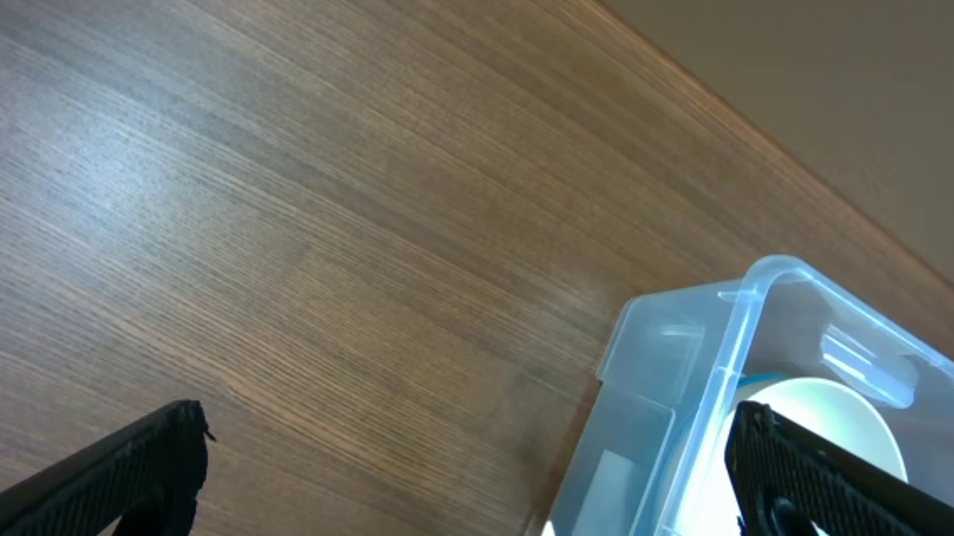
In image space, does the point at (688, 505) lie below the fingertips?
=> Yes.
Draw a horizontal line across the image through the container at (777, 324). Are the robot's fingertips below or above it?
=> In the image, the robot's fingertips are below the container at (777, 324).
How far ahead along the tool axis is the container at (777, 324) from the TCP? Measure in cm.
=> 22.7 centimeters more.
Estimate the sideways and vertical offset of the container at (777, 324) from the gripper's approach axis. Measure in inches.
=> Go 8.0 inches to the right and 5.5 inches down.
